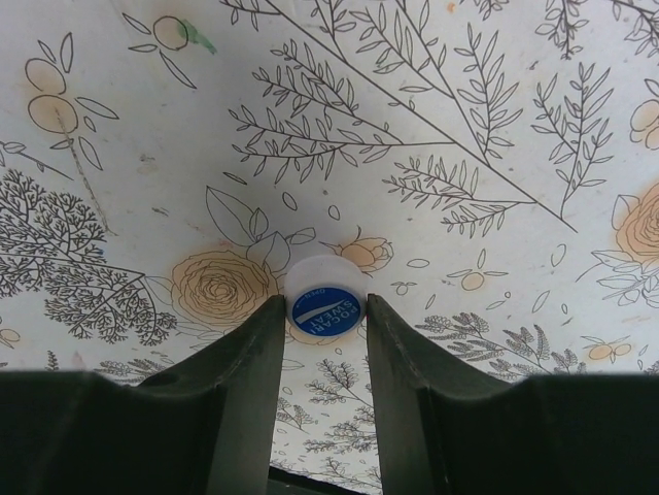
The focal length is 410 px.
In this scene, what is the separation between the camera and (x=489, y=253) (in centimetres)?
15.2

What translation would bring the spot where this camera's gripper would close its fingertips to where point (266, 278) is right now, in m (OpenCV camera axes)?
(-0.023, -0.009, 0.004)

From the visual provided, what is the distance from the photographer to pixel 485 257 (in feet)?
0.504

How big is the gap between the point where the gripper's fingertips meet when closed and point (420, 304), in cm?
4.3

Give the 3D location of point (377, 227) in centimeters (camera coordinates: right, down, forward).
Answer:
(1.7, -0.9, 14.2)

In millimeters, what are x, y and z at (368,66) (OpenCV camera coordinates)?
(10, -51, 110)

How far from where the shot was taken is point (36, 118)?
0.112 m

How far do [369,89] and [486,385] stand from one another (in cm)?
8.3

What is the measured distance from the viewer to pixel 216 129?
0.118 meters

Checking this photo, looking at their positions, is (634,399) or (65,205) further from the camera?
(65,205)

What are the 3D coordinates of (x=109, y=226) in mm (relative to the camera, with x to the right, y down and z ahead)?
(-74, -9, 135)

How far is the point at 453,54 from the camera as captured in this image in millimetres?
110

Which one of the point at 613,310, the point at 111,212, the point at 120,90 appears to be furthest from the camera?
the point at 613,310

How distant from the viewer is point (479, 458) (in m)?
0.046

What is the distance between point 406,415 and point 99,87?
0.368 ft

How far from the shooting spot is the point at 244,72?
109 mm

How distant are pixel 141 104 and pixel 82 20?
23 millimetres

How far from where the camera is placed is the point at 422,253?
0.150 metres

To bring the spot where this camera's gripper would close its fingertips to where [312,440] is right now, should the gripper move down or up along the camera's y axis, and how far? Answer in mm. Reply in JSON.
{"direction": "down", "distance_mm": 87}

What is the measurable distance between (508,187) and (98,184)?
0.133m

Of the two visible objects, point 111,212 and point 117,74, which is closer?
point 117,74

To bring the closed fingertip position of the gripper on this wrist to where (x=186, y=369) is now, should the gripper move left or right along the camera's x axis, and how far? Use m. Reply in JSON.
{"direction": "left", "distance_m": 0.027}

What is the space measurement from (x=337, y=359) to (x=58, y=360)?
12.1 centimetres

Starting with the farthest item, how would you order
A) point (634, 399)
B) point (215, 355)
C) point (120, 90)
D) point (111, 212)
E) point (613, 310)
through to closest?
point (613, 310) > point (111, 212) > point (120, 90) > point (215, 355) > point (634, 399)

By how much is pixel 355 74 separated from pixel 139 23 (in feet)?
0.186

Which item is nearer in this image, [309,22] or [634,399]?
[634,399]

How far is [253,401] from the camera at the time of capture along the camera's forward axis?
0.086 meters
